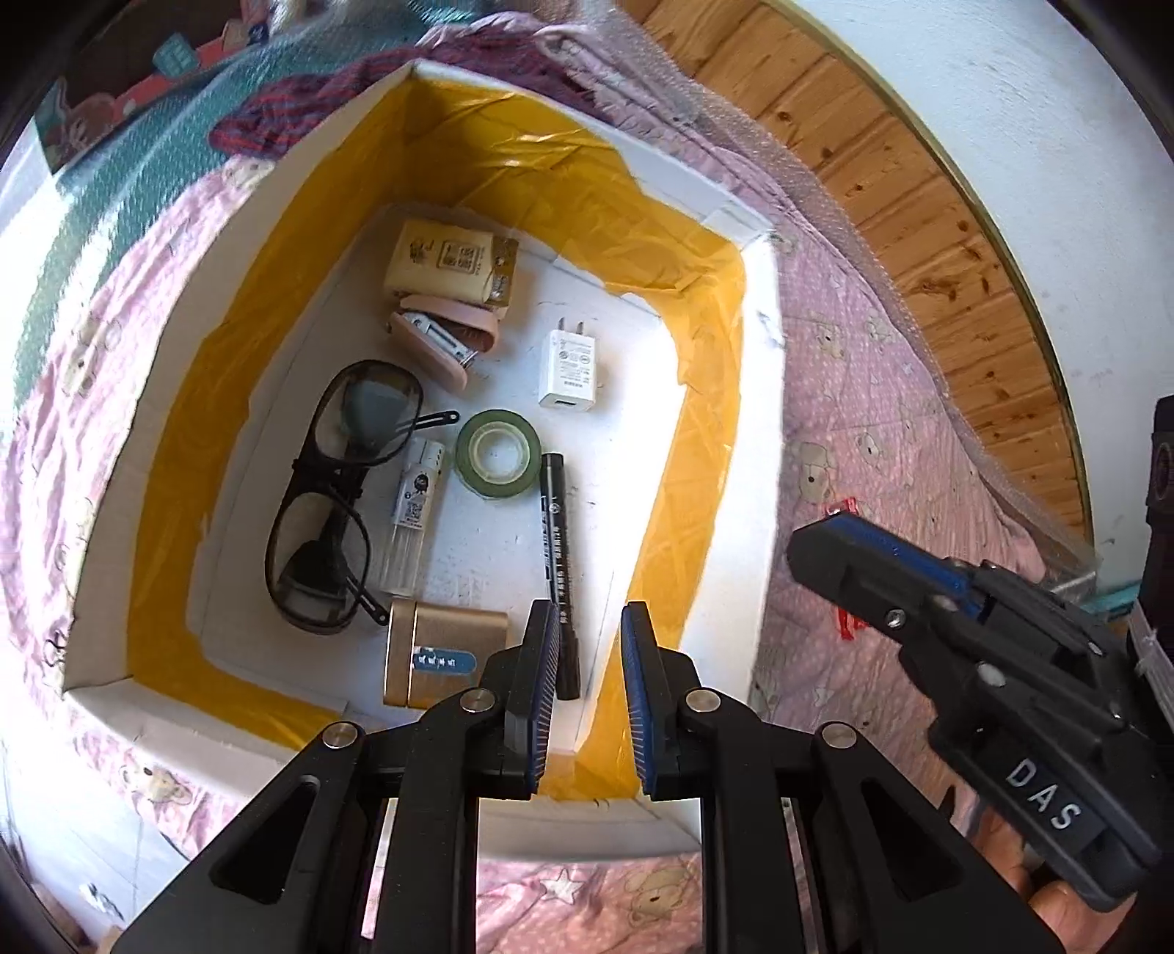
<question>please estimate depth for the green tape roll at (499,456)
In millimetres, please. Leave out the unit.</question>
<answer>251</answer>
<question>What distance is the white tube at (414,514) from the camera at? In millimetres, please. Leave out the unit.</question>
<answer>217</answer>
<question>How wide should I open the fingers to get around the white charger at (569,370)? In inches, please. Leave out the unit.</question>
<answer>1.3</answer>
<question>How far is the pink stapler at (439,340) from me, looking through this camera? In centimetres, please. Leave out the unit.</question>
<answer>22.6</answer>
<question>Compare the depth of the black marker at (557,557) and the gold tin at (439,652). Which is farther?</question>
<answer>black marker</answer>
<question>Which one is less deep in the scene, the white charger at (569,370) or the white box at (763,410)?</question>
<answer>white box</answer>
